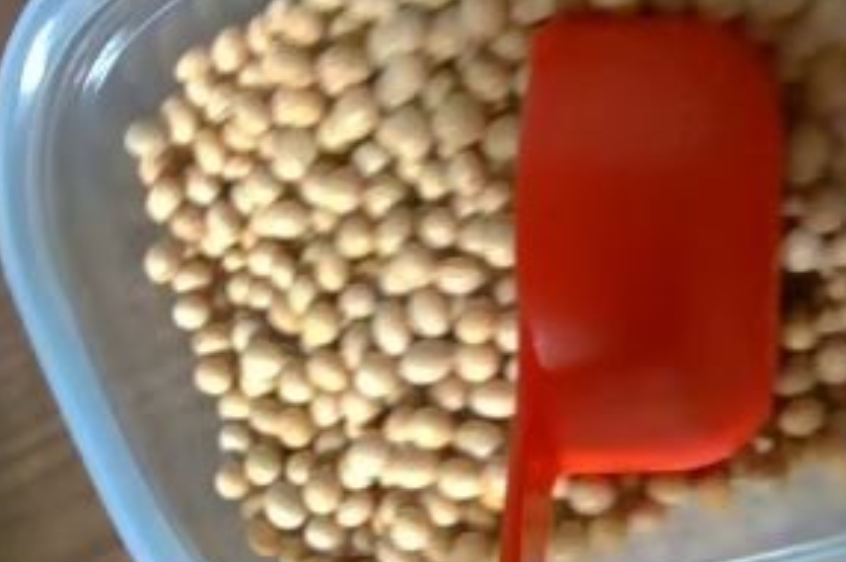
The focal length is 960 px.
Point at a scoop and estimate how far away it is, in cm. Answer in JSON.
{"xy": [649, 170], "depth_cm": 11.0}
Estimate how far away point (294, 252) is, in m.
0.153
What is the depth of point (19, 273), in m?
0.144
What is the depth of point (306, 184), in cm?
14.7
